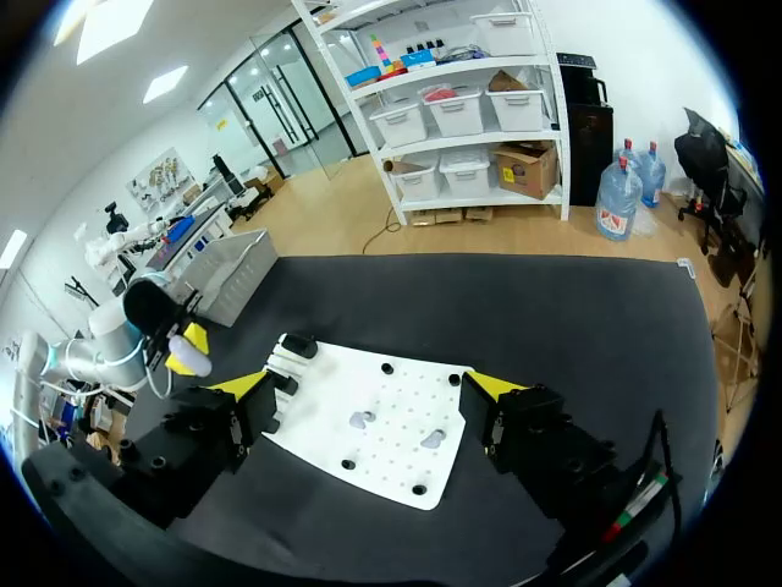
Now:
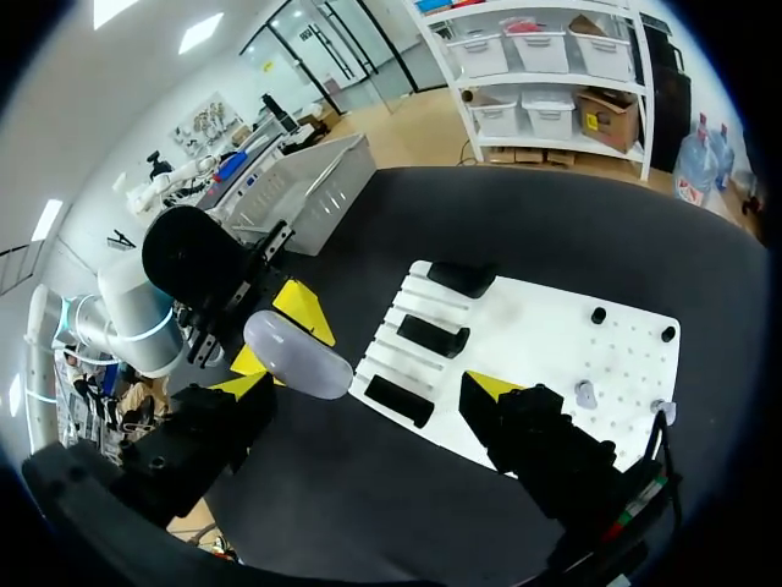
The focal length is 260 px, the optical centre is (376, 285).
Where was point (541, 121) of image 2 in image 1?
[458, 182]
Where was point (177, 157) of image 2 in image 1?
[132, 210]
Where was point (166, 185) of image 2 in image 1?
[122, 244]
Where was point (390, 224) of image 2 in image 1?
[276, 305]
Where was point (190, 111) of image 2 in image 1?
[147, 164]
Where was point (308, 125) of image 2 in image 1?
[253, 188]
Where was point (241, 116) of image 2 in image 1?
[193, 174]
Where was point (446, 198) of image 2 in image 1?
[313, 285]
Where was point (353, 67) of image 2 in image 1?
[298, 131]
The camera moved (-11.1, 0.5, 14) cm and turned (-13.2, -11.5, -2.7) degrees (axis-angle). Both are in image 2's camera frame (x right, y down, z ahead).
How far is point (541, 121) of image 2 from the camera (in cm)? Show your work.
In image 1: (458, 182)
Lens distortion: too large to triangulate
Depth by eye ≈ 98.0 cm
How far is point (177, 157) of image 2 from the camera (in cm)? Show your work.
In image 1: (132, 210)
Lens distortion: too large to triangulate
Depth by eye ≈ 269.3 cm
